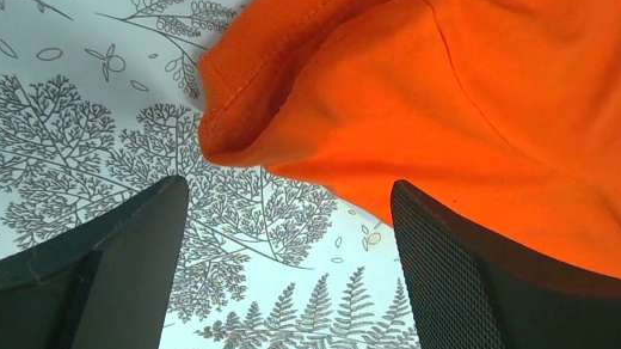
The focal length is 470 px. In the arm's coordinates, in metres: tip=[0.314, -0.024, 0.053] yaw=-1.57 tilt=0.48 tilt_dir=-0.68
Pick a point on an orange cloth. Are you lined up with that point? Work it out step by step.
Orange cloth: at (469, 41)
Spot straight below the gripper: (272, 166)
Gap right in the picture ≈ 0.073 m
Gap up in the picture ≈ 0.037 m
Picture right, in the arm's axes = (cos(yaw), sin(yaw)) = (cos(-1.57), sin(-1.57)) = (0.001, -1.000)
Picture up, in the arm's axes = (-sin(yaw), cos(yaw)) = (1.000, 0.001)
Move = gap right · picture right + gap up · picture up = 0.073 · (0.001, -1.000) + 0.037 · (1.000, 0.001) = (0.037, -0.073) m
New position = tip + move = (0.314, -0.024) + (0.037, -0.073) = (0.351, -0.097) m
Length of the move = √(0.037² + (-0.073)²) = 0.082 m
Lined up (within 0.02 m)? 0.082 ≥ 0.02, so no
